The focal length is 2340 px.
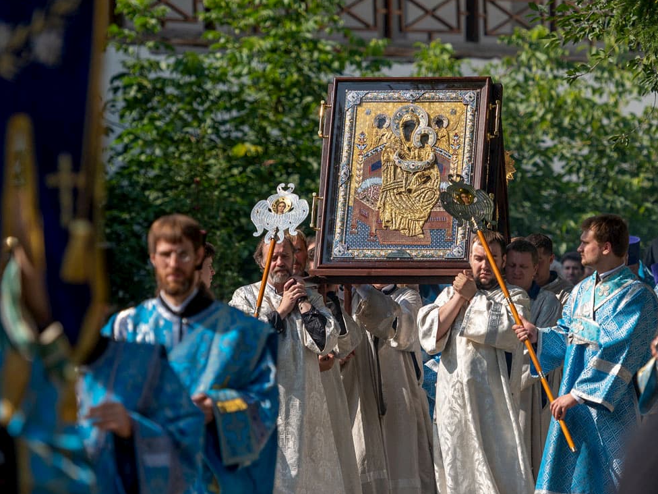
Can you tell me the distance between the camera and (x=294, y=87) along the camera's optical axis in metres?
25.2

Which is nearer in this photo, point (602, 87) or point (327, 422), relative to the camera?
point (327, 422)

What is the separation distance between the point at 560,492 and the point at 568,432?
0.33 metres

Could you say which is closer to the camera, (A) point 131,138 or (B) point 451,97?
(B) point 451,97

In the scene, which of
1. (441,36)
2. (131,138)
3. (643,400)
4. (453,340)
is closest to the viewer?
(643,400)

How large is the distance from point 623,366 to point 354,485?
9.56ft

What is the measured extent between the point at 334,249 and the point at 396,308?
6.87ft

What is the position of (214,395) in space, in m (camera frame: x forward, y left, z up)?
(7.99, 0.39, -0.51)

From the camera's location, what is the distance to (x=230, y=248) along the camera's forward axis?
78.0ft

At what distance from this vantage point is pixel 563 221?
93.3 ft

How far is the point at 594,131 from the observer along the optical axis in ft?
93.2

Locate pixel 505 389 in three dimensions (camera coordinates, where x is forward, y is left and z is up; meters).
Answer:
(14.92, -1.12, -0.91)

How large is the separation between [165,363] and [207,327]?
1.72ft

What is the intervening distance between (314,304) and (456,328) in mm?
1462

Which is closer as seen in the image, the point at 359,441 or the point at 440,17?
the point at 359,441

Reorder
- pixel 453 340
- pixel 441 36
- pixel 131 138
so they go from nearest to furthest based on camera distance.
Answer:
1. pixel 453 340
2. pixel 131 138
3. pixel 441 36

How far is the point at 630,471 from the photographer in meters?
4.42

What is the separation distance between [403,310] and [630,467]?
11408mm

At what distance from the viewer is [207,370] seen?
26.8 ft

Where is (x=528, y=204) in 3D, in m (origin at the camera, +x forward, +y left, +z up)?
(28.45, -2.43, 0.52)

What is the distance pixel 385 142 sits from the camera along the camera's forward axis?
13.7 meters

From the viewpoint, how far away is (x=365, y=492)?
616 inches

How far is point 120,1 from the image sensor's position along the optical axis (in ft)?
84.7
